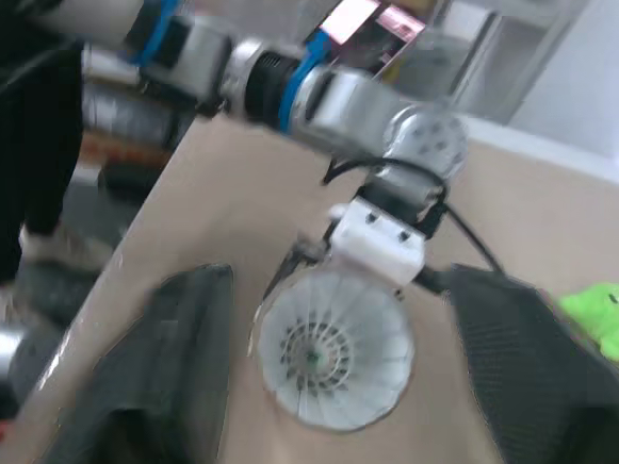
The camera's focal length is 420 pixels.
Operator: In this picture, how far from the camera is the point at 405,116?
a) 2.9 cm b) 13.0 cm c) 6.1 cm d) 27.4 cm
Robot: d)
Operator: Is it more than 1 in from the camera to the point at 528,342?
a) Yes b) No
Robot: a)
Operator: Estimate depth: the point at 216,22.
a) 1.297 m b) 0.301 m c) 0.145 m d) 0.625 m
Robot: b)
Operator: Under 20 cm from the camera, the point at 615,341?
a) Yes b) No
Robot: b)
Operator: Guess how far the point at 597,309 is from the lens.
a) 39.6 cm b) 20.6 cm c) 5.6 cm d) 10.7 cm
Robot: a)
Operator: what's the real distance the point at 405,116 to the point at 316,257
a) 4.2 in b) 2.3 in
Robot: a)
